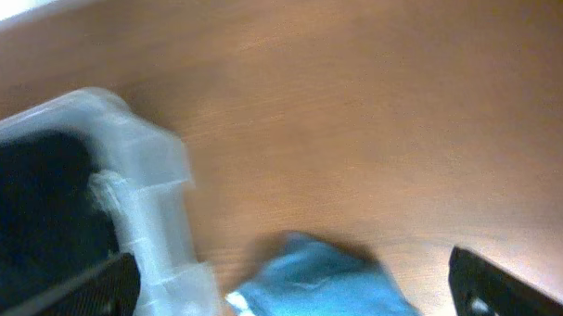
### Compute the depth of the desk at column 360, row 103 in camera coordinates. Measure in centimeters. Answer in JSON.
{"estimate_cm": 35.9}

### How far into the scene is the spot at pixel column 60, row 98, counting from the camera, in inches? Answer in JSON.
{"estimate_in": 17.3}

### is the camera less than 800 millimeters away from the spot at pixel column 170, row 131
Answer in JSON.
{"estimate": true}

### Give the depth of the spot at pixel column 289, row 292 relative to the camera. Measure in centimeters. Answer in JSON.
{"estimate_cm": 35.0}

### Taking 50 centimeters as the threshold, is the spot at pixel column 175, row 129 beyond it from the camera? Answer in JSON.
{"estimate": false}

